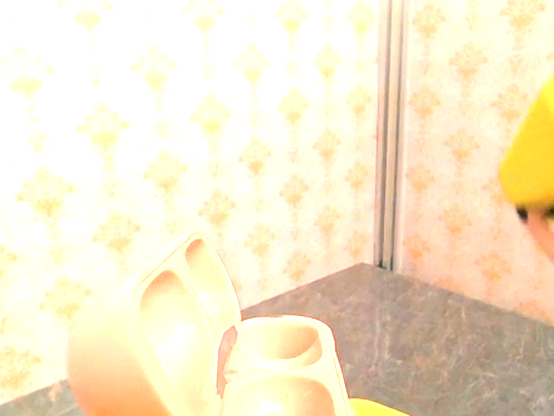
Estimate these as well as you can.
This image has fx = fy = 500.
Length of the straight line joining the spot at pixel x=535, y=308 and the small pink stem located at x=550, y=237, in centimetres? About 65.3cm
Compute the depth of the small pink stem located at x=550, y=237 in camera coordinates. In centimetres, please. About 16.8cm
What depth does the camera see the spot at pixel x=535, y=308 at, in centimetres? About 73.3cm
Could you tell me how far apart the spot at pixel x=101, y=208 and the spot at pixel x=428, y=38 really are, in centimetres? About 55.6cm
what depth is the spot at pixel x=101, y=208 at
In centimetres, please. About 57.2cm
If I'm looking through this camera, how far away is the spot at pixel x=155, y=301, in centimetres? About 7.1cm
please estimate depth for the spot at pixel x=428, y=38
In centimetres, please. About 78.9cm
